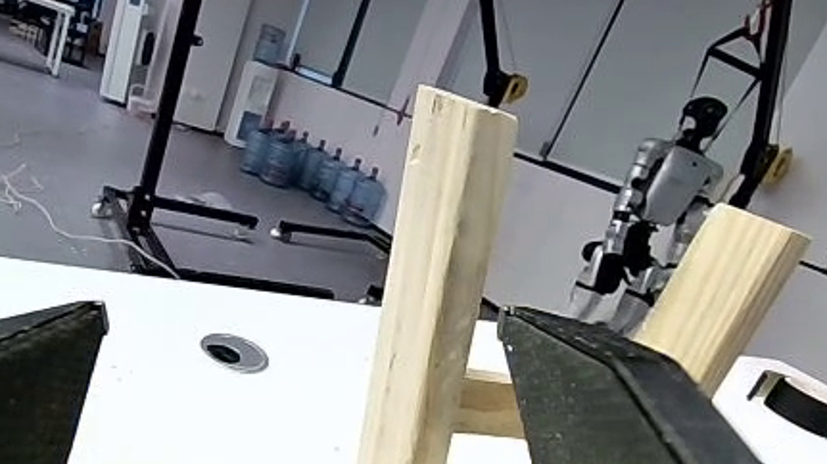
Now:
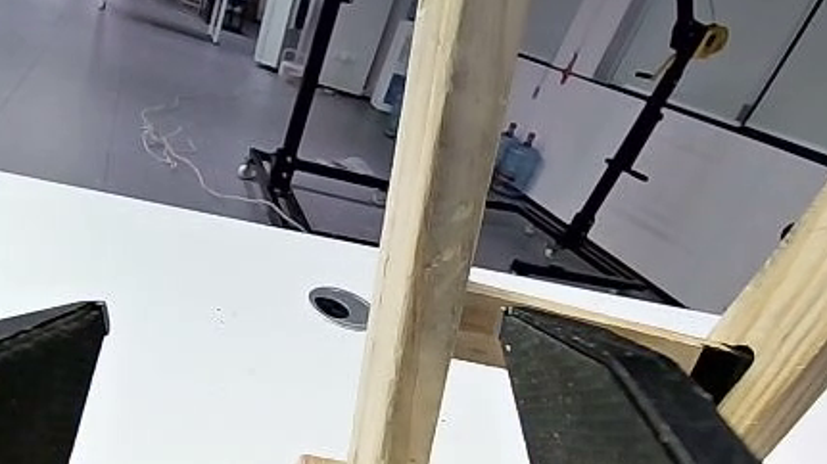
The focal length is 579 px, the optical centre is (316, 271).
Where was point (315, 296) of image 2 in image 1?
[207, 344]
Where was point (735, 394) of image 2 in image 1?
hidden
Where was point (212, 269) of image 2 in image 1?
hidden
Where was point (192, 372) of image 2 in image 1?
[101, 433]
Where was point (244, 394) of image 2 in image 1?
[155, 448]
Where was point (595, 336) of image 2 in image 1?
on the gripper
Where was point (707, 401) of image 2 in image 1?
on the gripper
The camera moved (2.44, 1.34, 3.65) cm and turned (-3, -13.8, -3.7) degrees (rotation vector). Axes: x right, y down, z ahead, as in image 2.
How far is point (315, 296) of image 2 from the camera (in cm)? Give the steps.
In image 1: (207, 344)
Lens distortion: small
Corrected for the turn = (207, 344) rotated by (3, 13.8, 3.7) degrees = (344, 310)
Shift in x = 344 − 315 = 29 px
Pixels from centre = 344 − 316 = 28 px
Depth = (focal length × move right − pixels from centre × move ahead) ÷ shift = (579 × 2.44 − 28 × 3.65) ÷ 29 = (1412.76 − 102.2) ÷ 29 = 1310.56 ÷ 29 = 45.2 cm
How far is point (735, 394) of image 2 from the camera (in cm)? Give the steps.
In image 1: hidden, so can't triangulate
Depth by eye ≈ 16.5 cm
